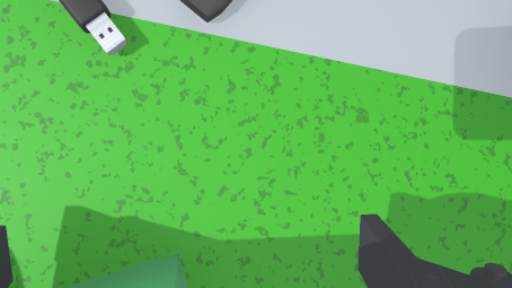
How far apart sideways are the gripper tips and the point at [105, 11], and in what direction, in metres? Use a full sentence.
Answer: The horizontal offset in the image from the tool tip to the point at [105, 11] is 0.028m to the left.
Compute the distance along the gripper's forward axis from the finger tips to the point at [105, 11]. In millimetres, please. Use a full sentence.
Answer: For the fingertips to be even with the point at [105, 11], the arm must advance 37mm.
